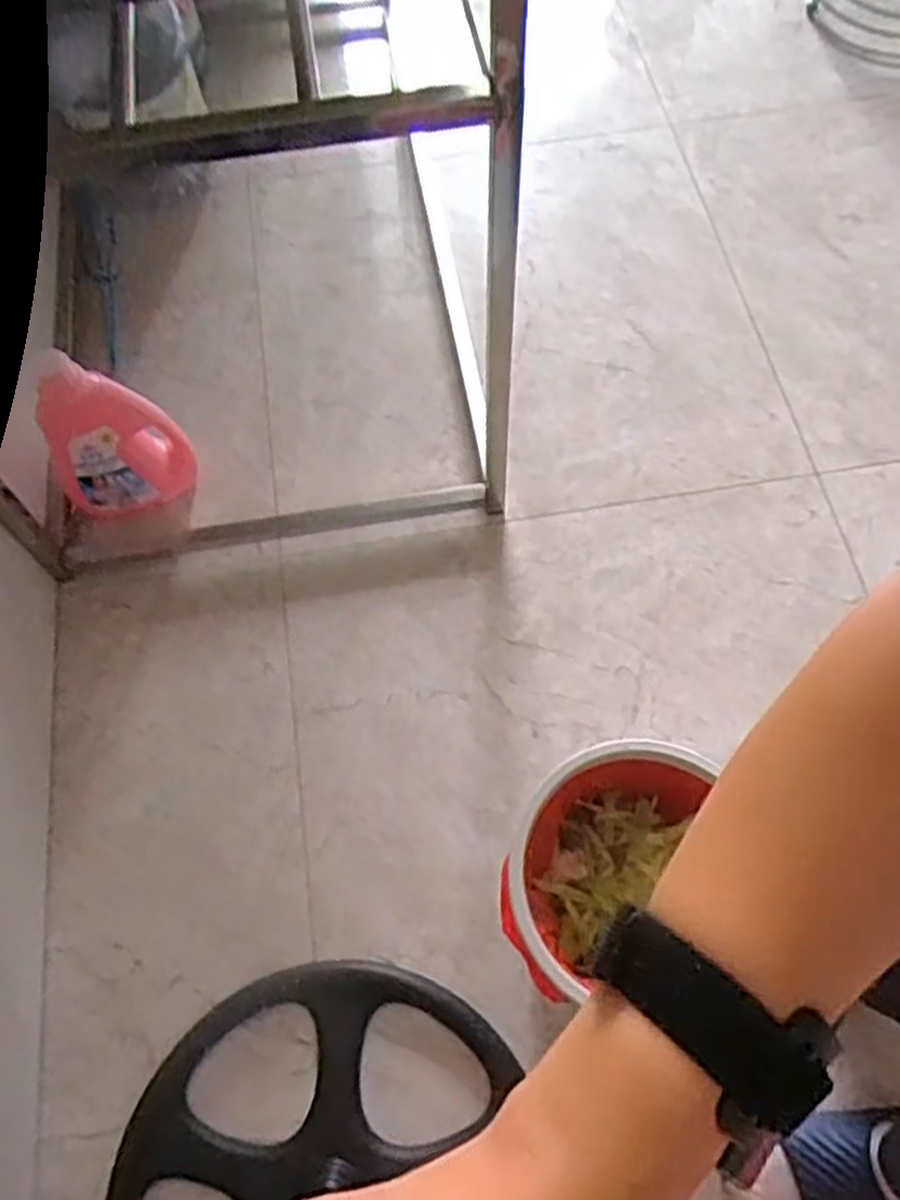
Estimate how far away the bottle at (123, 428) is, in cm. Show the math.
Edge pixels: (96, 371), (96, 519)
Real span ≈ 19.8 cm
Span in the image = 519 − 371 = 148 px
Focal length ≈ 870 px
Distance from the camera = focal length × real span / span in the image = 870 × 19.8 / 148 = 116.4 cm
